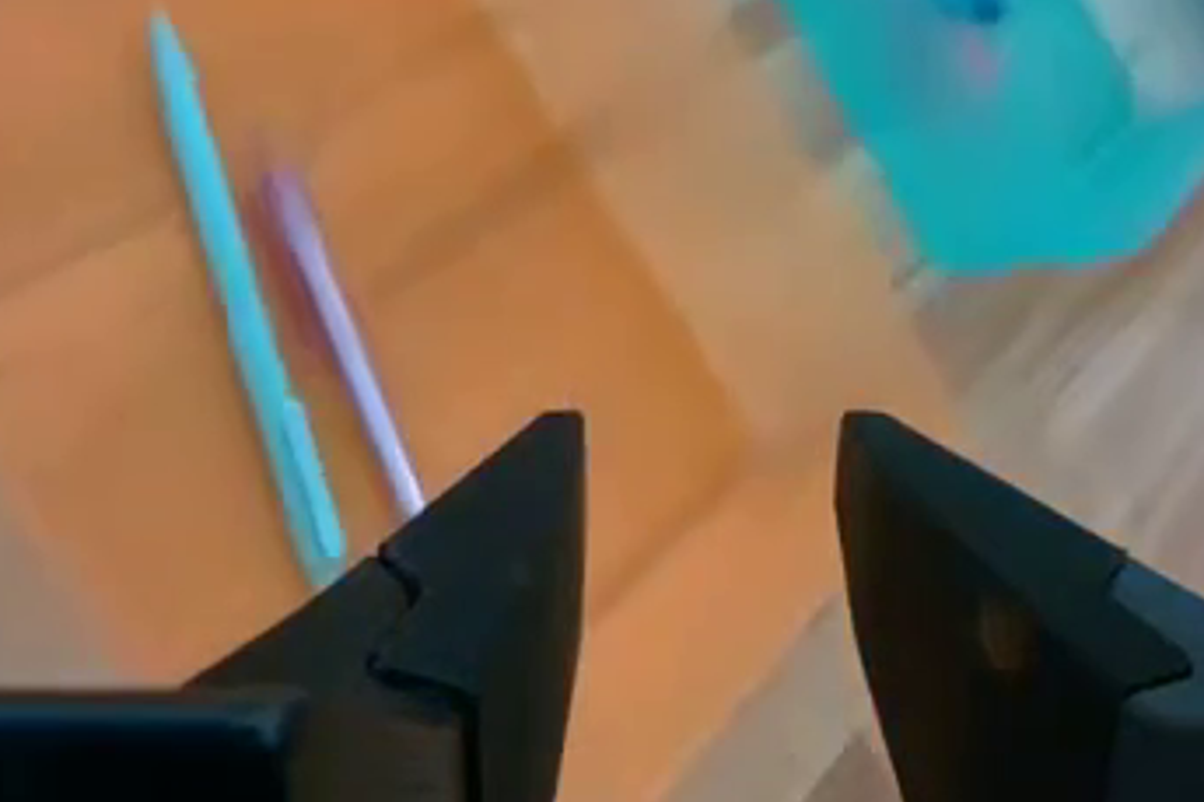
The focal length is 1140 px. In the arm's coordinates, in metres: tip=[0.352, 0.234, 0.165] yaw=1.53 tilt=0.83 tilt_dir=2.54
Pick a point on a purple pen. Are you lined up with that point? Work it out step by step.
Purple pen: pixel (341, 344)
Going straight down, the gripper lands at: (274, 576)
Gap right in the picture ≈ 0.009 m
Gap up in the picture ≈ 0.053 m
Picture right, in the arm's axes = (cos(yaw), sin(yaw)) = (cos(1.53), sin(1.53)) = (0.041, 0.999)
Picture up, in the arm's axes = (-sin(yaw), cos(yaw)) = (-0.999, 0.041)
Move = gap right · picture right + gap up · picture up = 0.009 · (0.041, 0.999) + 0.053 · (-0.999, 0.041) = (-0.053, 0.011) m
Target = tip + move = (0.352, 0.234) + (-0.053, 0.011) = (0.299, 0.245) m
Distance to move = √((-0.053)² + 0.011²) = 0.054 m
Lined up (within 0.02 m)? 0.054 ≥ 0.02, so no
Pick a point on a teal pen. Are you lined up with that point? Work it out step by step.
Teal pen: pixel (243, 334)
Going straight down, the gripper lands at: (274, 576)
Gap right in the picture ≈ -0.014 m
Gap up in the picture ≈ 0.052 m
Picture right, in the arm's axes = (cos(yaw), sin(yaw)) = (cos(1.53), sin(1.53)) = (0.041, 0.999)
Picture up, in the arm's axes = (-sin(yaw), cos(yaw)) = (-0.999, 0.041)
Move = gap right · picture right + gap up · picture up = -0.014 · (0.041, 0.999) + 0.052 · (-0.999, 0.041) = (-0.053, -0.012) m
Target = tip + move = (0.352, 0.234) + (-0.053, -0.012) = (0.299, 0.222) m
Distance to move = √((-0.053)² + (-0.012)²) = 0.054 m
Lined up (within 0.02 m)? 0.054 ≥ 0.02, so no
